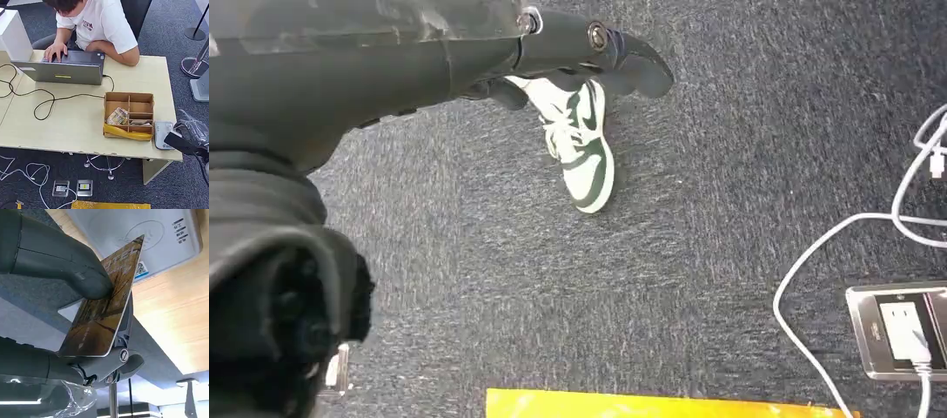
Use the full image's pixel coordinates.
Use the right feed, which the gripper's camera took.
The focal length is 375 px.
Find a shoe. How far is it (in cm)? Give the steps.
Position in the image: (583, 148)
Opposite edges: (547, 148), (605, 117)
Size in the image = √((605 - 547)² + (148 - 117)²) = 66 px
Real size ≈ 11.1 cm
Distance = focal length × real size / size in the image = 375 × 11.1 / 66 = 63.1 cm
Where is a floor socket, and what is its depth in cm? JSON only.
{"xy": [897, 327], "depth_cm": 41.4}
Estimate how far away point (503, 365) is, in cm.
66.1
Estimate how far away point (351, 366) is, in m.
0.860
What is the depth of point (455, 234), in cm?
77.4
